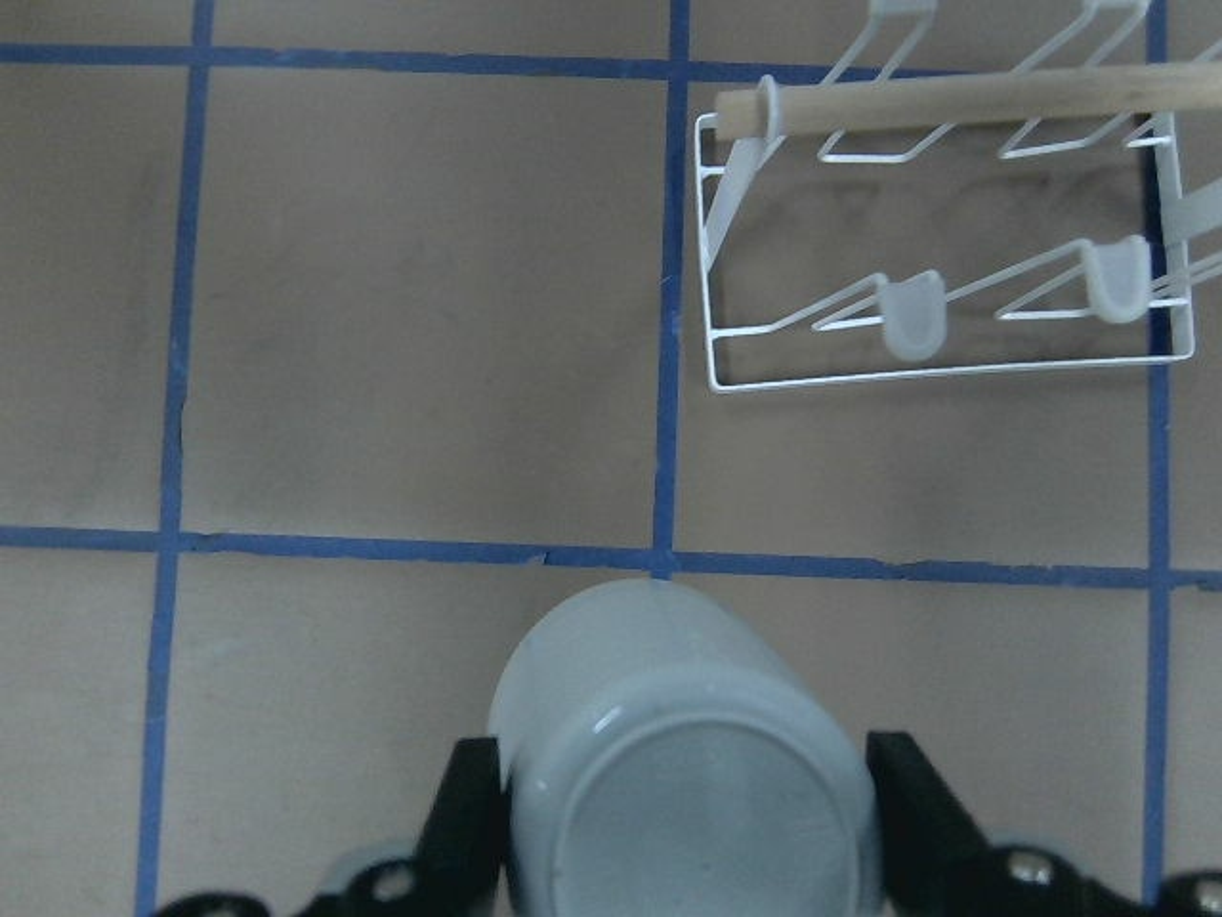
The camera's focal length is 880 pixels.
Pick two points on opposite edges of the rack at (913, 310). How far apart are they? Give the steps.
True size ≈ 23.3 cm
Edges: (697, 203), (1181, 172)
Size in pixels = √((1181 - 697)² + (203 - 172)²) = 485 px
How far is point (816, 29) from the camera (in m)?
0.433
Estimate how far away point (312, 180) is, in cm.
43.2
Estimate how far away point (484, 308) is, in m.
0.429
